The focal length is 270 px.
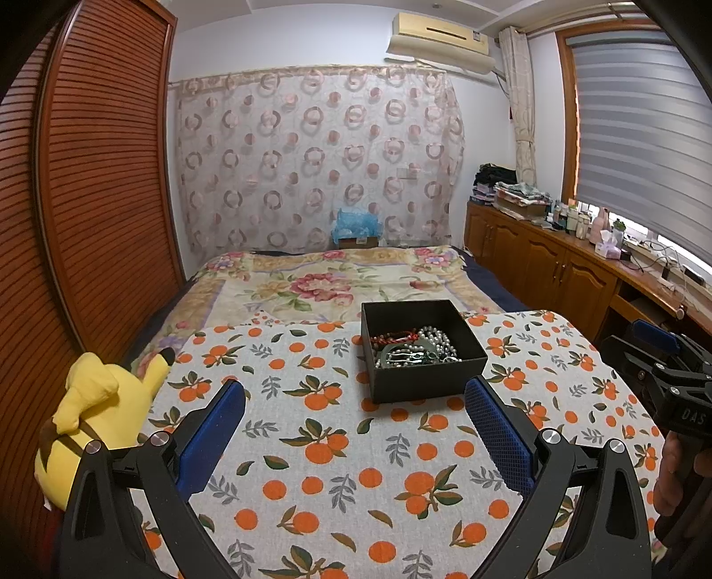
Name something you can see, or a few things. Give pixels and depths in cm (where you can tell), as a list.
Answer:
- floral bedspread (338, 281): 122.6 cm
- slatted wooden wardrobe (89, 187)
- yellow plush toy (103, 414)
- orange-print cloth (338, 450): 23.9 cm
- black open box (427, 383): 27.8 cm

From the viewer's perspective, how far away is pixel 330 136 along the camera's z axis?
5.825ft

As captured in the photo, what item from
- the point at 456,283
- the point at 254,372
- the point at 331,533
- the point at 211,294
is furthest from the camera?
the point at 456,283

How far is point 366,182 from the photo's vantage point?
199.3 centimetres

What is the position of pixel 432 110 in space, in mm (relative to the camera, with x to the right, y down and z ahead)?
(605, -1520, 1715)

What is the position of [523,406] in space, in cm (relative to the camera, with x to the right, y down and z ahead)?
(20.4, 12.6, 27.0)

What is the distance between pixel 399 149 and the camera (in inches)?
73.71

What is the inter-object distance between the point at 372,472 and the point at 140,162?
1222mm

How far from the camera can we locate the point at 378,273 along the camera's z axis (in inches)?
51.27

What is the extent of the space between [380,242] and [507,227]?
1007 millimetres

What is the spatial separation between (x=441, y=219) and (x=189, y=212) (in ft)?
6.86

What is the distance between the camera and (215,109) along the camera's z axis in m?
1.49

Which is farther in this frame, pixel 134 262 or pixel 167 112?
pixel 167 112

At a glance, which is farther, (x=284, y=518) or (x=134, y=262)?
(x=134, y=262)

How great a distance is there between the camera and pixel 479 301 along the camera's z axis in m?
1.06

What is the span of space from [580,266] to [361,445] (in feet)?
4.87

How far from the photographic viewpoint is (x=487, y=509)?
6.73 inches

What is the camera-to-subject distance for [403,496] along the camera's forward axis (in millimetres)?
194
